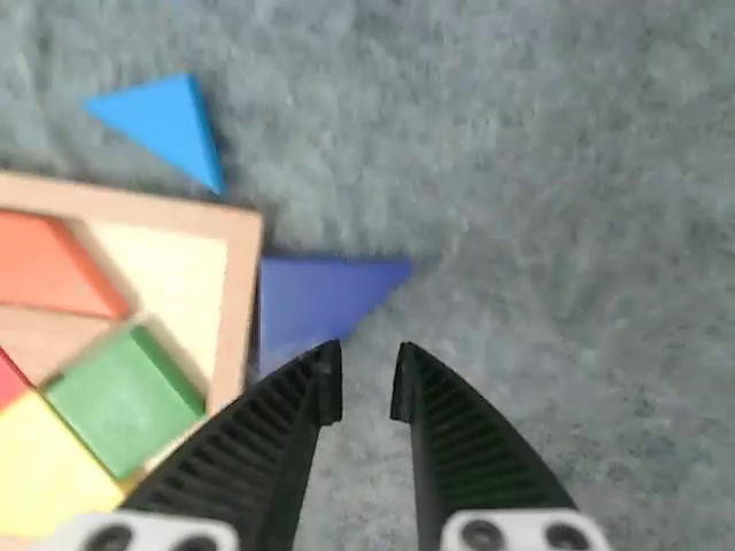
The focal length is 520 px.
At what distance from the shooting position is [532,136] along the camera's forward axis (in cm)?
16.3

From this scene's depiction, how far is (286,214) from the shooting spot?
0.537 feet

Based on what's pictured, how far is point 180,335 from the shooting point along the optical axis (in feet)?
0.543

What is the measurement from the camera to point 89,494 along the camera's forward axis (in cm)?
16.3

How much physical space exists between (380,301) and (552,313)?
57 millimetres

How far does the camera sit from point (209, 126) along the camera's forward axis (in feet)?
0.508

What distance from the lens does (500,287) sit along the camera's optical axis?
0.168m

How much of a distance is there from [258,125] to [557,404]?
5.20 inches

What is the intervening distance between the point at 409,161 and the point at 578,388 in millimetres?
93

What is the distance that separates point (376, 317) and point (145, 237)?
0.252ft

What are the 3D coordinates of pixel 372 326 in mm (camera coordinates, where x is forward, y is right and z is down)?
(169, -2, 17)

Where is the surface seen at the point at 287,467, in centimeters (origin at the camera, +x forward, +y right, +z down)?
(9.3, -1.6, 3.5)

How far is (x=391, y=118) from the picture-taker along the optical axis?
6.35 inches

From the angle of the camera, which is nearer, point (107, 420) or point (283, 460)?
point (283, 460)

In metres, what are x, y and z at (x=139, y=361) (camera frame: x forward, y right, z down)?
(0.158, -0.073, 0.026)

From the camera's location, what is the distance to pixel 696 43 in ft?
0.528

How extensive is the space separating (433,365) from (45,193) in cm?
12.7

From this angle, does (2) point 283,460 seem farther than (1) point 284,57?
No

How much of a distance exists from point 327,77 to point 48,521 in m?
0.166

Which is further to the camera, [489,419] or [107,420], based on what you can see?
[107,420]

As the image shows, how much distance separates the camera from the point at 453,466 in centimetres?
8.9
